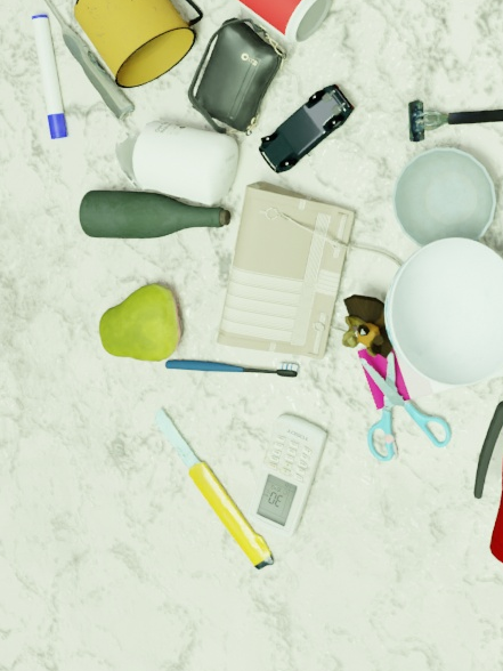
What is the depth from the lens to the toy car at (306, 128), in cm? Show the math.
Edges: (266, 162), (345, 95)
Actual size across the line of sight ~ 11.0 cm
Size in pixels = sqrt((345 - 266)**2 + (162 - 95)**2) = 104 px
Focal length ~ 1050 px
Distance from the camera = focal length * actual size / size in pixels = 1050 * 11.0 / 104 = 111.1 cm
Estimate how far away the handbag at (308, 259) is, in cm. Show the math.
Edges: (319, 199), (289, 356)
Actual size across the line of sight ~ 17.2 cm
Size in pixels = sqrt((319 - 289)**2 + (356 - 199)**2) = 160 px
Distance from the camera = focal length * actual size / size in pixels = 1050 * 17.2 / 160 = 112.9 cm
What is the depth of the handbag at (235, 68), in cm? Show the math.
Edges: (258, 26), (213, 128)
Actual size across the line of sight ~ 11.8 cm
Size in pixels = sqrt((258 - 213)**2 + (128 - 26)**2) = 111 px
Distance from the camera = focal length * actual size / size in pixels = 1050 * 11.8 / 111 = 111.6 cm
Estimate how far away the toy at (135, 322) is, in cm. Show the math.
Edges: (99, 322), (181, 322)
Actual size across the line of sight ~ 9.5 cm
Size in pixels = 181 - 99 = 82 px
Distance from the camera = focal length * actual size / size in pixels = 1050 * 9.5 / 82 = 121.6 cm
